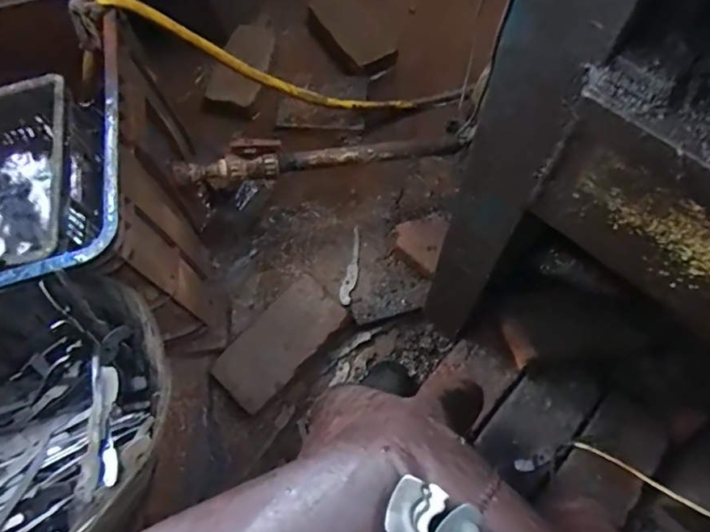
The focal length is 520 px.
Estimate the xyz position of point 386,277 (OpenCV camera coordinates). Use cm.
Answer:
(6.0, 2.2, 98.0)

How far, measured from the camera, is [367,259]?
1.015 m

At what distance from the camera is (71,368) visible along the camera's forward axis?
0.692 m

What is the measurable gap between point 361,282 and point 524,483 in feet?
1.436

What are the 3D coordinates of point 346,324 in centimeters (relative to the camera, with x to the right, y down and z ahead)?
(-1.5, 10.2, 90.4)

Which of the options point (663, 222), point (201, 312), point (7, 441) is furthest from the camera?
point (201, 312)

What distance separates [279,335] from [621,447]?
586 mm

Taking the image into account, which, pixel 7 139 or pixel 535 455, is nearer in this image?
pixel 535 455

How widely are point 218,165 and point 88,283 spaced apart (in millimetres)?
338

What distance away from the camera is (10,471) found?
628 millimetres

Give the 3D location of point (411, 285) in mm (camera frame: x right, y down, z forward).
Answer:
(105, 36, 953)

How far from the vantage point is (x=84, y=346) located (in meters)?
0.661

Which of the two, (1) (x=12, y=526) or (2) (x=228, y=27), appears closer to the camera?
(1) (x=12, y=526)

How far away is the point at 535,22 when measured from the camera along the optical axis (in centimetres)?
35.8

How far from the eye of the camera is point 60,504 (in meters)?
0.592

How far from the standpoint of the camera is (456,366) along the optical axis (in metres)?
0.869

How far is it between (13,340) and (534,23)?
71.1 cm

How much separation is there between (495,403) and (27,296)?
0.691 m

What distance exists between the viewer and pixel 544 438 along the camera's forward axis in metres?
0.817

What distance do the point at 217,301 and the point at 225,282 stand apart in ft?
0.226

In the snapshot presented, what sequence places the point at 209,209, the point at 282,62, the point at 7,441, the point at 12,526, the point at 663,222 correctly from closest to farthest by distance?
the point at 663,222 < the point at 12,526 < the point at 7,441 < the point at 209,209 < the point at 282,62

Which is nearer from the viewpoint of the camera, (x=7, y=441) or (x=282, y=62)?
(x=7, y=441)

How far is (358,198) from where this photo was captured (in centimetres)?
109.7
